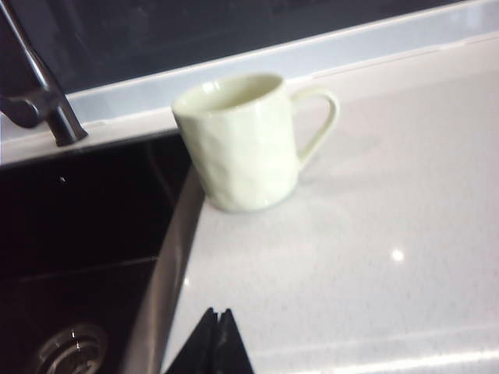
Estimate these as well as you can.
Question: Is the mug at [235, 122] more than 6.2 cm in width? True or false?
Answer: True.

Question: What distance separates the mug at [235, 122] from the camera, in centimetres? Reply in plain English.
Answer: Maybe 24.4 cm.

